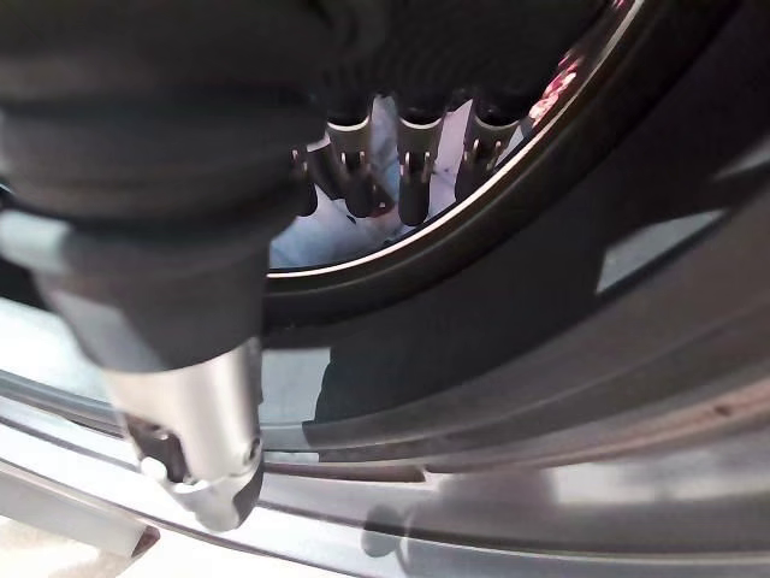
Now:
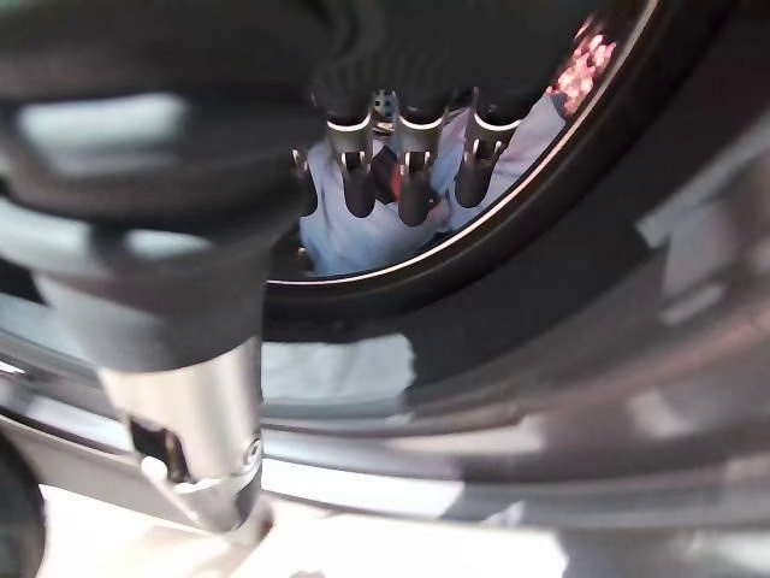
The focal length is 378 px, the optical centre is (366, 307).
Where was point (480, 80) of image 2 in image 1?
on the gripper
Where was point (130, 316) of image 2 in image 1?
on the gripper
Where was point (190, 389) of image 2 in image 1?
on the gripper
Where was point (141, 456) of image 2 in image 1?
on the gripper
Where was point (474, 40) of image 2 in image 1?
on the gripper
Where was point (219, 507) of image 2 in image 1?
on the gripper
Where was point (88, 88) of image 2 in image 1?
on the gripper
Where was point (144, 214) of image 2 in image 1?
on the gripper
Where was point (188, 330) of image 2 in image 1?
on the gripper
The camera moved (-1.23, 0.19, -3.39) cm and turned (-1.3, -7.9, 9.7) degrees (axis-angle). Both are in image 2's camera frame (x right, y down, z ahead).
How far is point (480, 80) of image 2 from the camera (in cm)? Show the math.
Same point in image 1: it moves with the camera, so can't triangulate
Depth by eye ≈ 7.2 cm
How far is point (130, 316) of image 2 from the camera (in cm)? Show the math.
Same point in image 1: it moves with the camera, so can't triangulate
Depth by eye ≈ 6.1 cm
